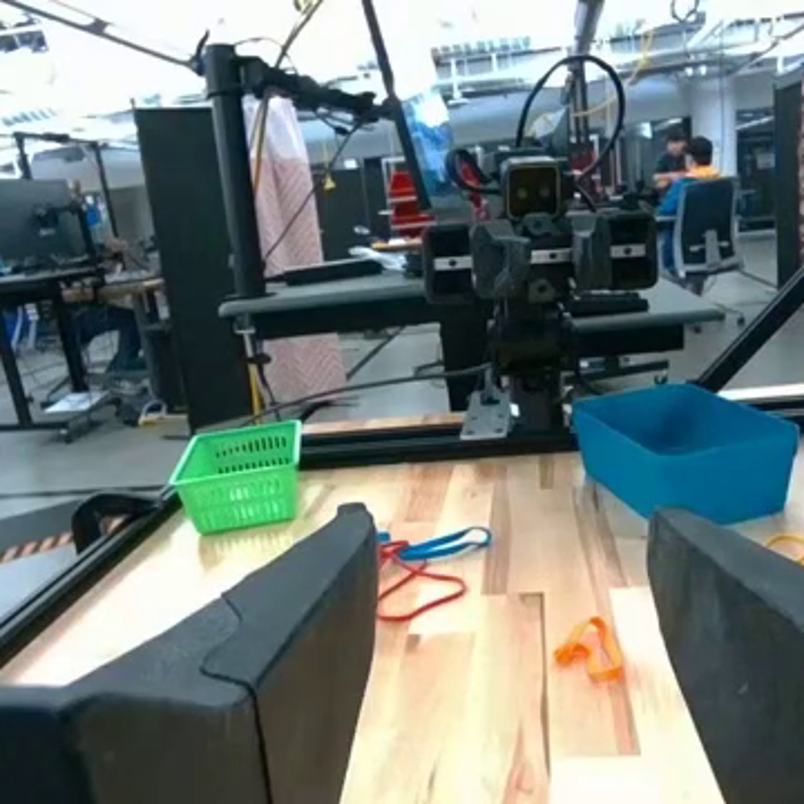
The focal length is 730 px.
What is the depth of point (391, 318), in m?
1.14
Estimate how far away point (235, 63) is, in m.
1.13
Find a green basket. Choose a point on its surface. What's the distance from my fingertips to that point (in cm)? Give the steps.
Where the fingertips would meet: at (517, 535), depth ≈ 11.0 cm
Green basket: at (233, 479), depth ≈ 63.5 cm
Ahead = object depth - fingertip depth = 63.5 - 11.0 = 52.5 cm
Right of the fingertips ≈ -20.1 cm
Down from the fingertips ≈ 4.3 cm
Straight-line distance = sqrt(ahead^2 + right^2 + down^2) = sqrt(52.5^2 + (-20.1)^2 + 4.3^2) = 56.4 cm
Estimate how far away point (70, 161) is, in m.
5.09
